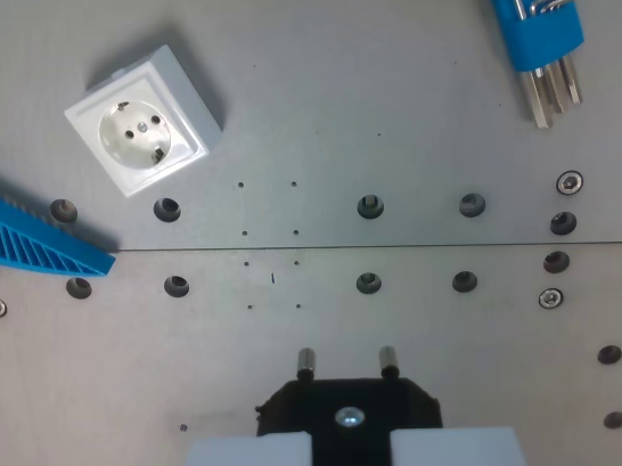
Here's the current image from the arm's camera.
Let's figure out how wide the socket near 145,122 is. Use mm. Around 71 mm, I'd say.
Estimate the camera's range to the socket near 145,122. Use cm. Close to 41.0 cm.
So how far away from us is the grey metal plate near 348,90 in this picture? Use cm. 43.6 cm.
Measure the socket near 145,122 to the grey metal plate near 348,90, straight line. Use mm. Approximately 126 mm.
